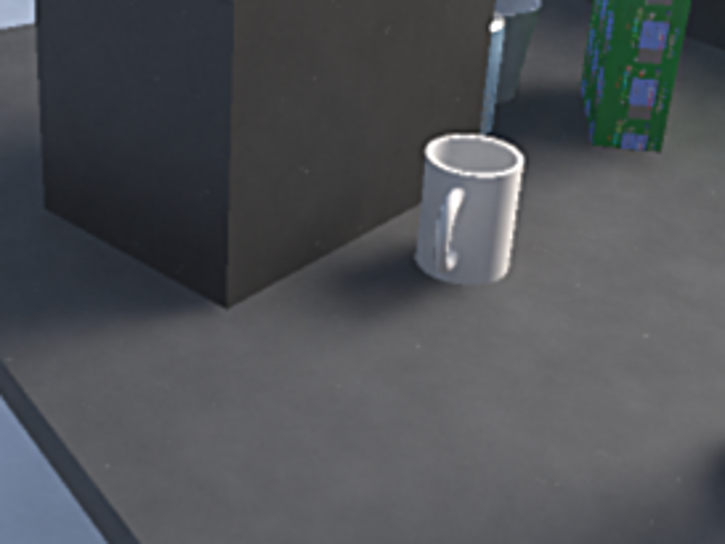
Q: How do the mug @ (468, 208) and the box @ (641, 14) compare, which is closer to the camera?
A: mug
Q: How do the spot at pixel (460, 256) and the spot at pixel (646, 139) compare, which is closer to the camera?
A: spot at pixel (460, 256)
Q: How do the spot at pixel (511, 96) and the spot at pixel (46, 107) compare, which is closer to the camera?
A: spot at pixel (46, 107)
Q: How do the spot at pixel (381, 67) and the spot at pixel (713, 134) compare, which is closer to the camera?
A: spot at pixel (381, 67)
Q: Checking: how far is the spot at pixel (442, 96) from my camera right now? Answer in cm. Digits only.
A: 92.1
